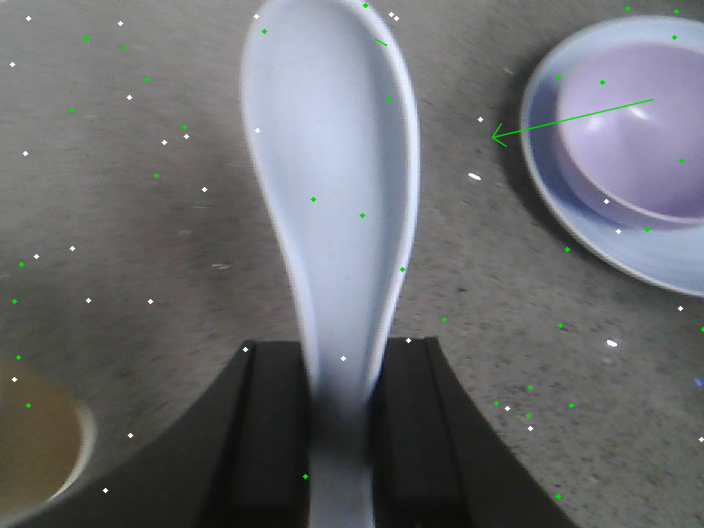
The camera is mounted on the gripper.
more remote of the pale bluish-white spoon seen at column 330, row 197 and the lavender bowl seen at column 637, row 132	The lavender bowl
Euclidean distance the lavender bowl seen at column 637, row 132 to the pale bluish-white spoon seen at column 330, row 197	36 cm
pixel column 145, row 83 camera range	44 cm
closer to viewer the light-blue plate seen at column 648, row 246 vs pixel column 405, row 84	Pixel column 405, row 84
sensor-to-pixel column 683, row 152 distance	39 cm
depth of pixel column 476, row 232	37 cm
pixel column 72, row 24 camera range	46 cm
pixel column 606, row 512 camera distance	30 cm
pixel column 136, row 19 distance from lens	46 cm
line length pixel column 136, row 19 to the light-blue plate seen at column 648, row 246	43 cm
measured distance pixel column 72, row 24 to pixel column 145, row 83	10 cm
